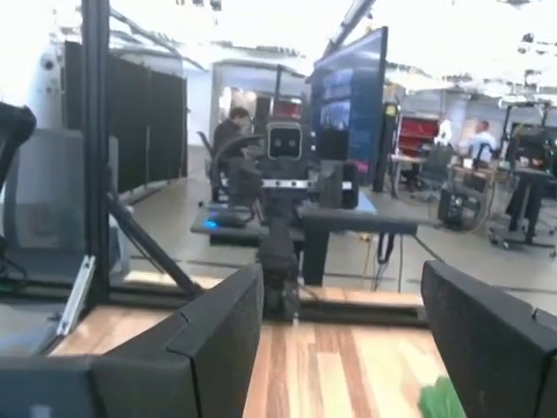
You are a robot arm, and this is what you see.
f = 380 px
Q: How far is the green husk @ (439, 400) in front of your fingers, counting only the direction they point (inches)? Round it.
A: The green husk @ (439, 400): 8 inches.
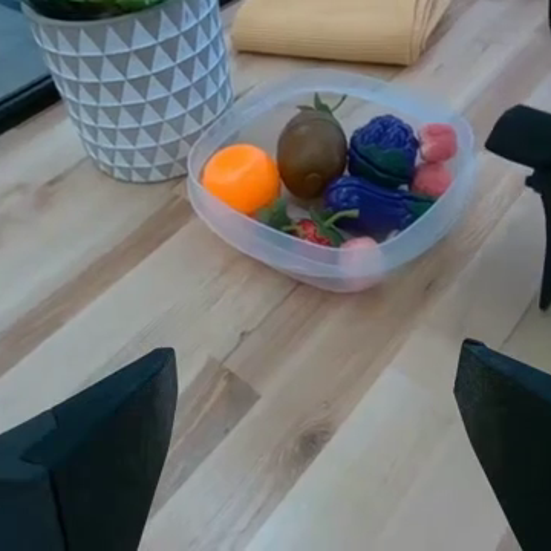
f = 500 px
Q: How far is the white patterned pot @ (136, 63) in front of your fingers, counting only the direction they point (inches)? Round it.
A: The white patterned pot @ (136, 63): 10 inches.
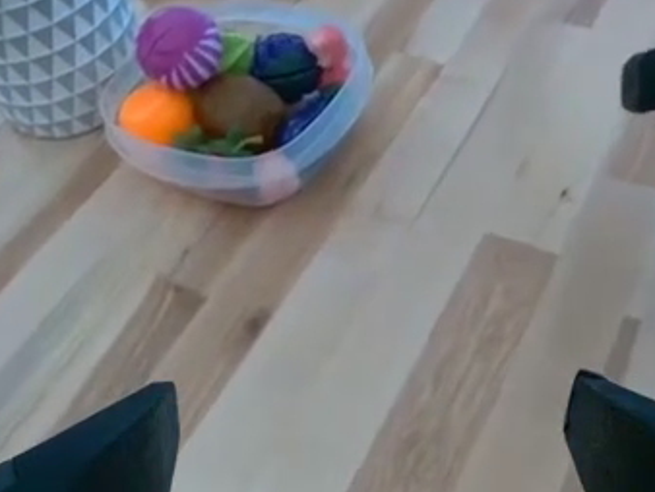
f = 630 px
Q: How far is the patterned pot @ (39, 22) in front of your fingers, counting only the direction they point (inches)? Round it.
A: The patterned pot @ (39, 22): 14 inches.
